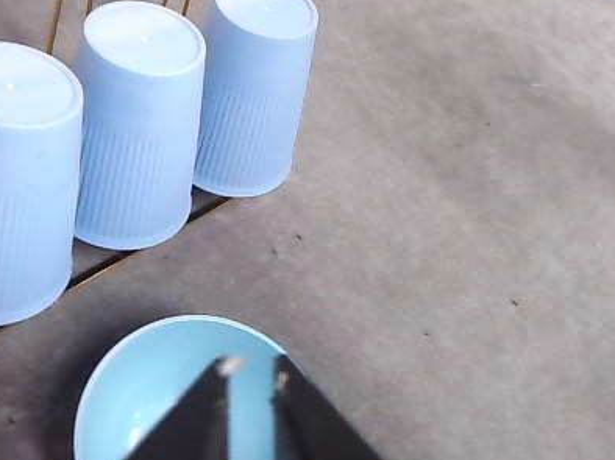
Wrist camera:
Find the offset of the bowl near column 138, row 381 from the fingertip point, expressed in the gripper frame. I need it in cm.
5.8 centimetres left, 13.2 centimetres down and 19.5 centimetres forward to get there.

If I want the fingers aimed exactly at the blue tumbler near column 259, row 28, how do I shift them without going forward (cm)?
Jog 0.3 centimetres right and 3.1 centimetres up.

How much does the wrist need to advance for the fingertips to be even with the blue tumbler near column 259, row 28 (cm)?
Around 26.6 centimetres to go.

